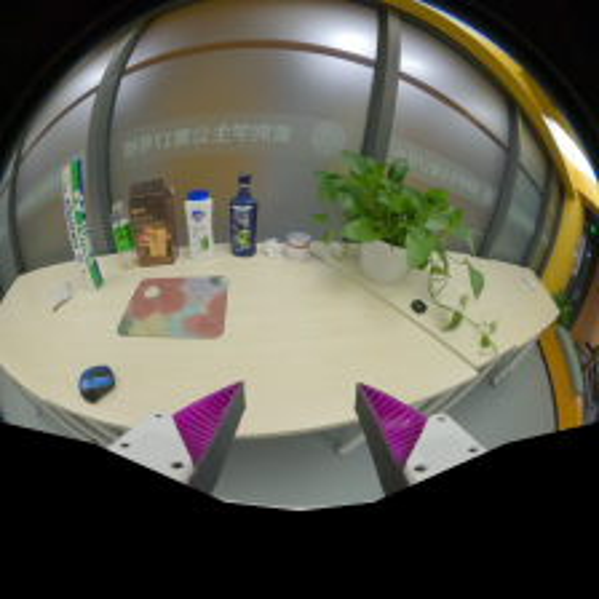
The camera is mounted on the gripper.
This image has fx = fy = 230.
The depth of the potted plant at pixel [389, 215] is 50.3 cm.
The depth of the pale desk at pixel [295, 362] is 41.4 cm.
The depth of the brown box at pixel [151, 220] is 50.9 cm.
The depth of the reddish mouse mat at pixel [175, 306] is 47.8 cm.
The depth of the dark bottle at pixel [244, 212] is 58.7 cm.
